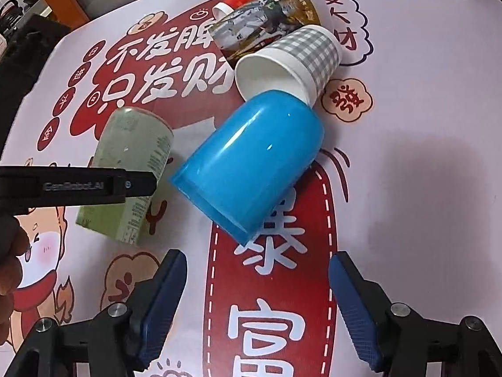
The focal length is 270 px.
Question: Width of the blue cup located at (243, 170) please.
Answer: The blue cup located at (243, 170): about 0.061 meters.

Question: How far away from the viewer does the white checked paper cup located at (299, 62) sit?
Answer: Depth: 0.185 meters.

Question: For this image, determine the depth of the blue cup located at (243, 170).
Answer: 0.164 meters, roughly.

